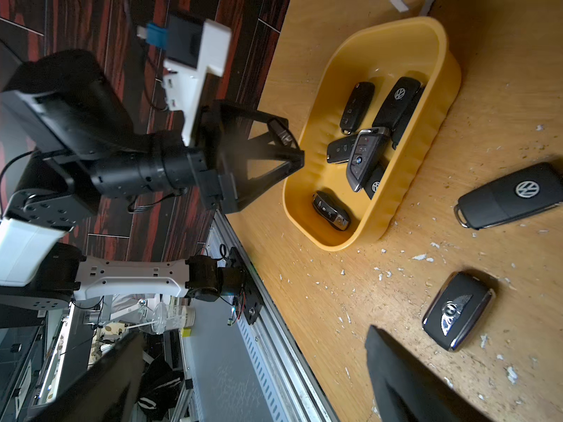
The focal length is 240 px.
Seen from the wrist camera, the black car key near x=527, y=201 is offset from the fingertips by 217 millimetres to the right.
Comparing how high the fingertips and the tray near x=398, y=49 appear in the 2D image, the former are lower.
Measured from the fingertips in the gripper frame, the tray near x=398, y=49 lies 180 millimetres to the right, 123 millimetres up and 279 millimetres forward.
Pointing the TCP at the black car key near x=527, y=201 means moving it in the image up.
